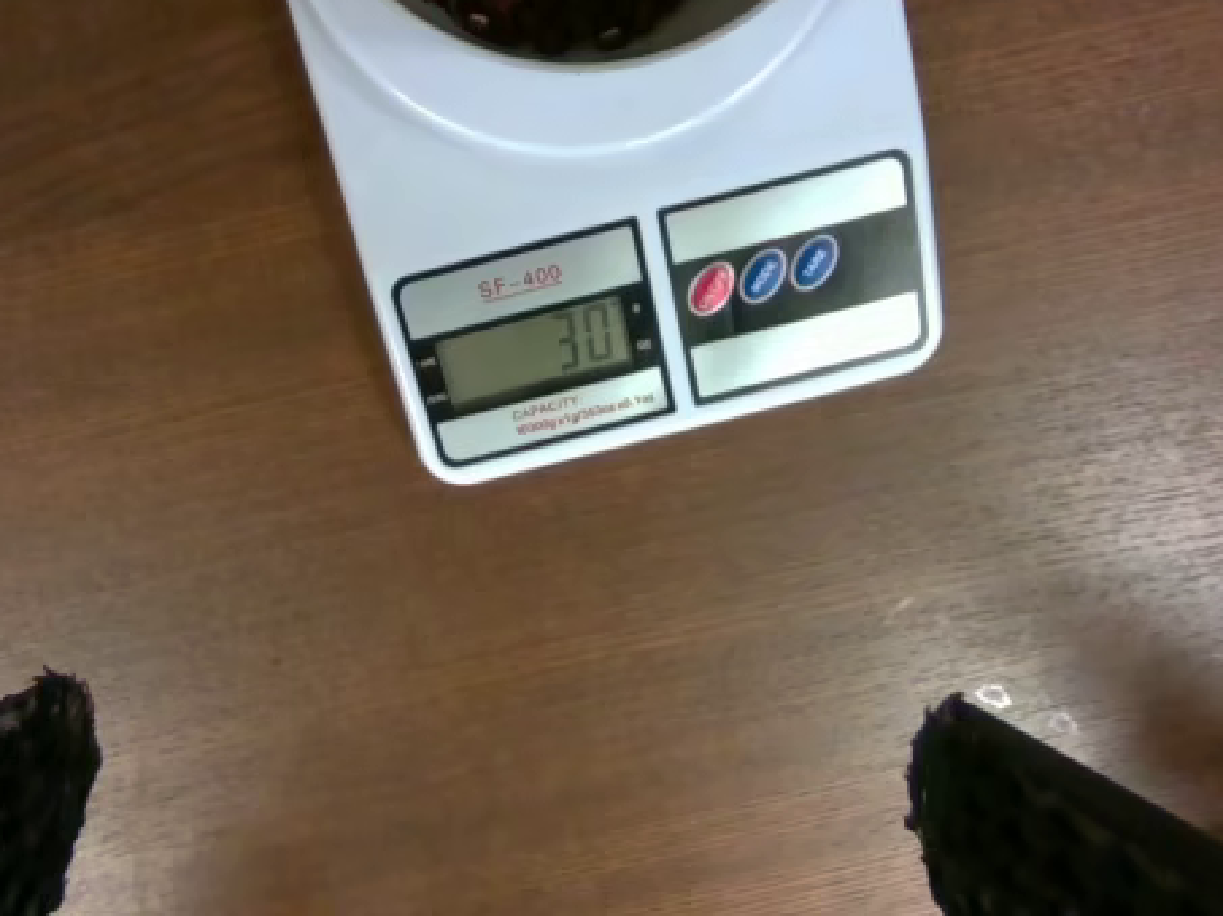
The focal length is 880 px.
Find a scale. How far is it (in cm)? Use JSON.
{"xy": [641, 214], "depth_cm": 23.3}
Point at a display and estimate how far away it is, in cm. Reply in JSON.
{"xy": [568, 344], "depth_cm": 24.3}
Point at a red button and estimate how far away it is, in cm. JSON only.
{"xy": [714, 285], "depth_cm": 24.0}
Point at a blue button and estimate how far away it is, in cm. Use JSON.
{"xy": [816, 263], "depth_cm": 23.9}
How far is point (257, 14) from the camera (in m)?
0.244
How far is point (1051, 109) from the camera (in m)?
0.252
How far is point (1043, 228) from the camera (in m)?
0.258
